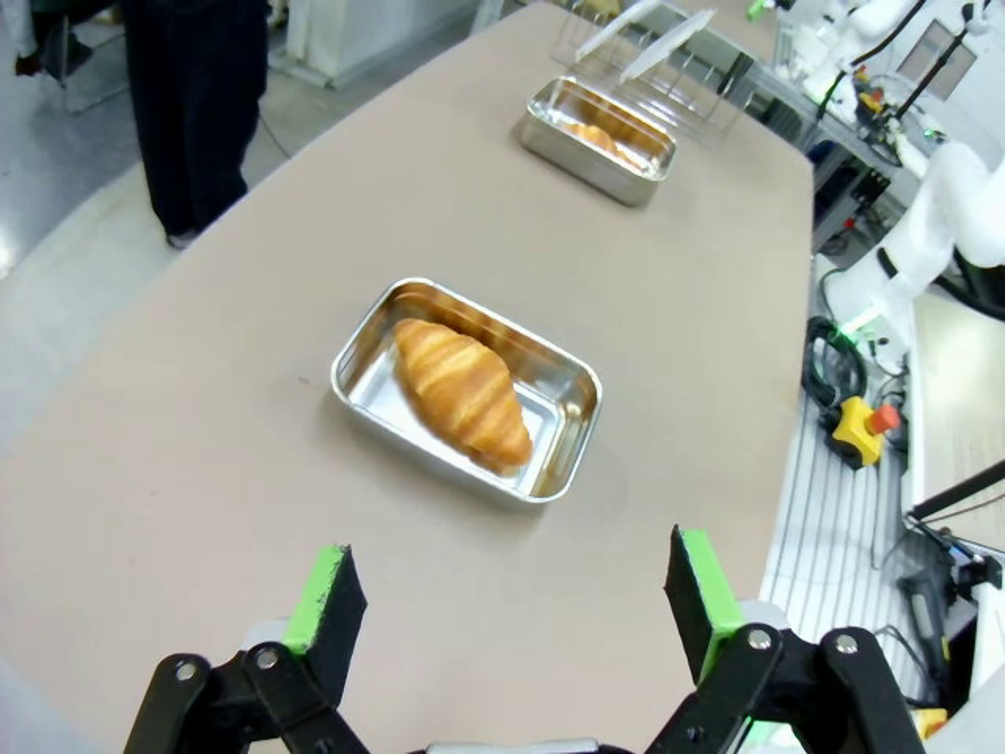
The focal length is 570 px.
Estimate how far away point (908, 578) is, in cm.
66.6
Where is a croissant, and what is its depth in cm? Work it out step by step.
Position in the image: (459, 380)
Endpoints: (441, 326), (484, 461)
Apparent size = √((484 - 441)² + (461 - 326)²) = 142 px
Physical size ≈ 10.8 cm
Depth = focal length × physical size / apparent size = 570 × 10.8 / 142 = 43.4 cm
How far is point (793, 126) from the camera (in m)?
2.142
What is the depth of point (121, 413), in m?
0.365
